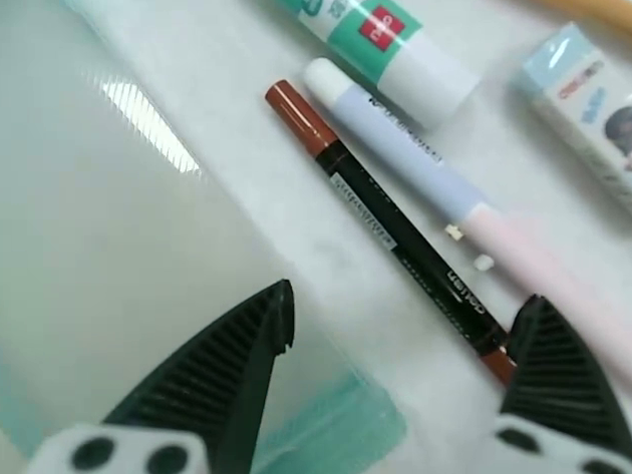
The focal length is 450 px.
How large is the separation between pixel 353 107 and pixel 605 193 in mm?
80

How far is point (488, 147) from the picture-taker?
0.462 feet

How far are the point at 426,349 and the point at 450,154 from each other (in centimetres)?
6.4

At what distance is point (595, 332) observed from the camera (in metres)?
0.130

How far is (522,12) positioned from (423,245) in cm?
7.6

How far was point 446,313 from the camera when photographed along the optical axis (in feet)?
0.458

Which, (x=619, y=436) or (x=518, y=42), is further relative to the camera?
(x=518, y=42)

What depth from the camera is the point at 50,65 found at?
0.169 m

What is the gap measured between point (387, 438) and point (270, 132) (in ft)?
0.366

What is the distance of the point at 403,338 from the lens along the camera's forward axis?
149mm

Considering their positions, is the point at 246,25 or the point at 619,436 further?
the point at 246,25

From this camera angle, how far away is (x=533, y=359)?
0.316ft

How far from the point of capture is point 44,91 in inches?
6.72

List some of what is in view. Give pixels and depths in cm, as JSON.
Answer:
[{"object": "blue-sleeved eraser", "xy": [587, 95], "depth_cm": 12.6}, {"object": "lilac-and-pink pen", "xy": [416, 156], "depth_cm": 13.8}, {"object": "brown-capped black pen", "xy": [386, 225], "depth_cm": 14.0}, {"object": "white-and-green glue stick", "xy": [381, 40], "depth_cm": 13.4}]

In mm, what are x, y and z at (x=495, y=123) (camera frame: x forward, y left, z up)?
(140, -56, 35)

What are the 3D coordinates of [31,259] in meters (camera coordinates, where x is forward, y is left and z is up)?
(0.181, 0.112, -0.009)

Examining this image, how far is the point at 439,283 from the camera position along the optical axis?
137mm
